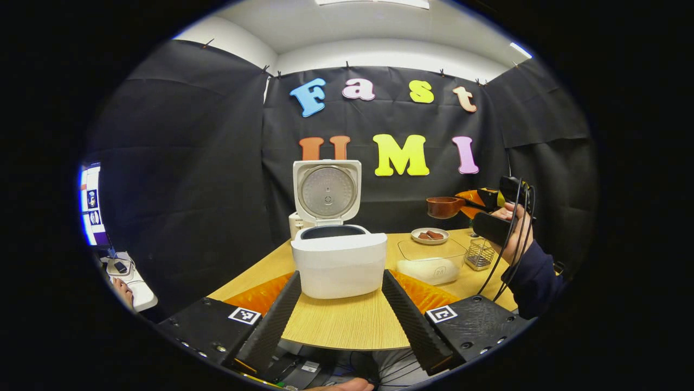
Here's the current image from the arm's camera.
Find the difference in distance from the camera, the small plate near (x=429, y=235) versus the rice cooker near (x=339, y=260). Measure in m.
By about 0.486 m.
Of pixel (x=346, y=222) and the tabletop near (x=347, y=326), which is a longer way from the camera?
Pixel (x=346, y=222) is farther.
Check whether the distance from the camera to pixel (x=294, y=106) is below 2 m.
Yes
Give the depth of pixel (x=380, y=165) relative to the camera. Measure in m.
Around 1.041 m.
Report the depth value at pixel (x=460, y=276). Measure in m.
0.411 m, roughly.
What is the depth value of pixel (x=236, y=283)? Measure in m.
Roughly 0.389 m from the viewpoint.
